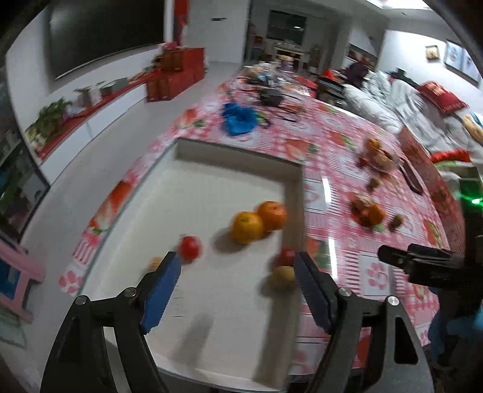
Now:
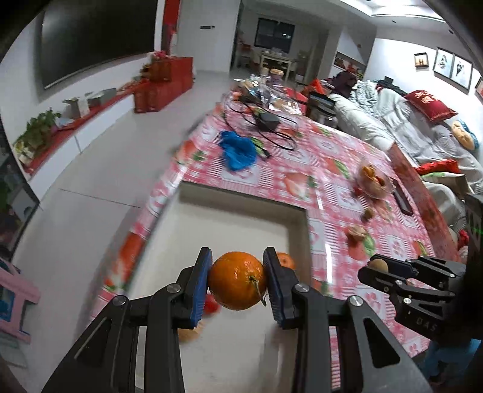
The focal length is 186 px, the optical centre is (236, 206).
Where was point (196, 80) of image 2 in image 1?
[209, 71]
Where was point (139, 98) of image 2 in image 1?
[151, 87]
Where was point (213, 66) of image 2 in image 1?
[225, 57]
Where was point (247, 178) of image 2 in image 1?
[246, 141]
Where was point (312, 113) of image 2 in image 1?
[321, 97]
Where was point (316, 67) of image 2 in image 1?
[329, 59]
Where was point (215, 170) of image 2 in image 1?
[214, 135]
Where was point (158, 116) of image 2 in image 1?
[170, 104]
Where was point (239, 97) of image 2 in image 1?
[247, 80]
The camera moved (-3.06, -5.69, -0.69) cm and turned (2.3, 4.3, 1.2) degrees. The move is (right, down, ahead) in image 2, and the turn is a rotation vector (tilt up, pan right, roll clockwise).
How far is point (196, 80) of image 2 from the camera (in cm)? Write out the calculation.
Same point in image 1: (209, 71)
Lens distortion: too large to triangulate
Estimated depth ≈ 286.6 cm
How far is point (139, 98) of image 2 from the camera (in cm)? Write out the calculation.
Same point in image 1: (151, 87)
Lens distortion: too large to triangulate
Estimated depth ≈ 160.7 cm
